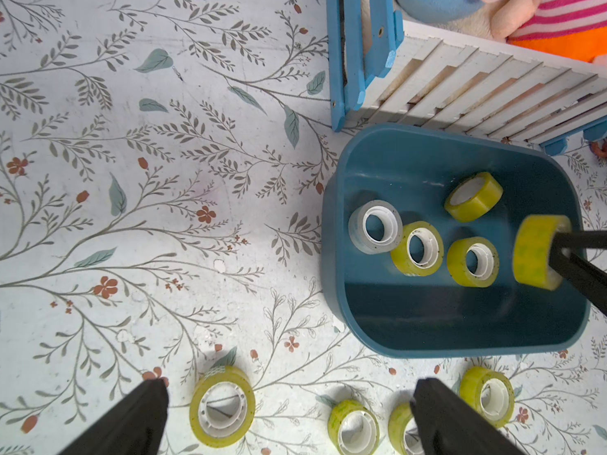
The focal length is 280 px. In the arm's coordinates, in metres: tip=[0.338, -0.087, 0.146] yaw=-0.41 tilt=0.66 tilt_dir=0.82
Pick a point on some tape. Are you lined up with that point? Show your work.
Tape: at (223, 401)
Going straight down, the gripper lands at: (255, 327)
Error right in the picture ~ -0.025 m
Error up in the picture ~ -0.052 m
Picture right, in the arm's axes = (cos(yaw), sin(yaw)) = (cos(-0.41), sin(-0.41)) = (0.917, -0.399)
Picture up, in the arm's axes = (-sin(yaw), cos(yaw)) = (0.399, 0.917)
Move = error right * picture right + error up * picture up = -0.025 * (0.917, -0.399) + (-0.052) * (0.399, 0.917) = (-0.044, -0.038) m
Goal = tip + move = (0.338, -0.087) + (-0.044, -0.038) = (0.294, -0.125) m
Distance to move = sqrt((-0.044)**2 + (-0.038)**2) = 0.058 m
Lined up (within 0.02 m)? 0.058 >= 0.02, so no
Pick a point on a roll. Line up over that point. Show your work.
Roll: at (482, 276)
Going straight down, the gripper lands at: (255, 327)
Error right in the picture ~ 0.228 m
Error up in the picture ~ 0.039 m
Picture right, in the arm's axes = (cos(yaw), sin(yaw)) = (cos(-0.41), sin(-0.41)) = (0.917, -0.399)
Picture up, in the arm's axes = (-sin(yaw), cos(yaw)) = (0.399, 0.917)
Move = error right * picture right + error up * picture up = 0.228 * (0.917, -0.399) + 0.039 * (0.399, 0.917) = (0.225, -0.055) m
Goal = tip + move = (0.338, -0.087) + (0.225, -0.055) = (0.563, -0.142) m
Distance to move = sqrt(0.225**2 + (-0.055)**2) = 0.232 m
Lined up before moving (within 0.02 m)? 0.232 >= 0.02, so no
